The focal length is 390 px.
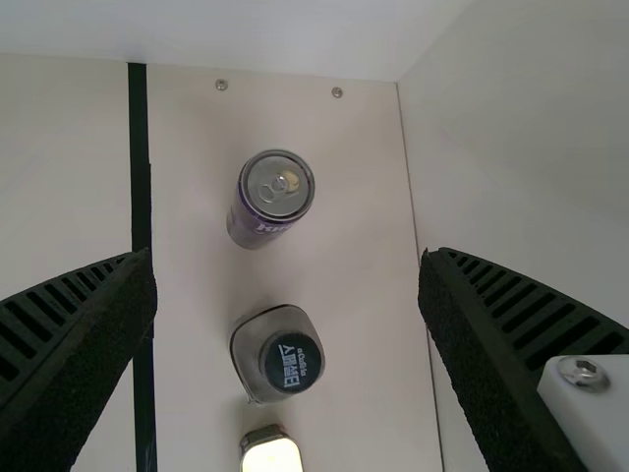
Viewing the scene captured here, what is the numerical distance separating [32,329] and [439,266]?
94 millimetres

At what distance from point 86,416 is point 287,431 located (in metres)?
0.360

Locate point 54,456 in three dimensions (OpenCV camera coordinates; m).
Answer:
(-0.045, 0.038, 0.066)

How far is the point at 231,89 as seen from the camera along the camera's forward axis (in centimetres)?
44.1

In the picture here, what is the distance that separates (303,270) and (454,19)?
30.5 centimetres

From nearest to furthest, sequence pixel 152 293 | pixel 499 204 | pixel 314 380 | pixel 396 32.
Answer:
pixel 152 293 → pixel 314 380 → pixel 499 204 → pixel 396 32

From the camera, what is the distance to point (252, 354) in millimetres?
270

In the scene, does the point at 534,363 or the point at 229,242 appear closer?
the point at 534,363

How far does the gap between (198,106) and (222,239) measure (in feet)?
0.497

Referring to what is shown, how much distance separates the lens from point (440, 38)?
16.25 inches

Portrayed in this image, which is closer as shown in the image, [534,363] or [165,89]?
[534,363]

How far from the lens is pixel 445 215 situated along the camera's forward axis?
42.0 centimetres

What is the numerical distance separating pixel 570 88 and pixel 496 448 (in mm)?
291

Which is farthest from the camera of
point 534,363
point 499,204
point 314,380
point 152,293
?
point 499,204

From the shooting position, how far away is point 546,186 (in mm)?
296

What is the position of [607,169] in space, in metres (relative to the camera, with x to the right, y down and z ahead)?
(0.192, -0.043, 0.251)

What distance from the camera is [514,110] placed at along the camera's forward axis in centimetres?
32.3

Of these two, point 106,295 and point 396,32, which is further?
point 396,32

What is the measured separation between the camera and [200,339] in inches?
15.26

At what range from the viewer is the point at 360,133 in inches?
18.82

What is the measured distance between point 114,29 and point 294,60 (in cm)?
18.4

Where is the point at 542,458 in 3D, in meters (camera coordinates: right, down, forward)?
(0.033, 0.032, 0.055)

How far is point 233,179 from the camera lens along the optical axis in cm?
42.5
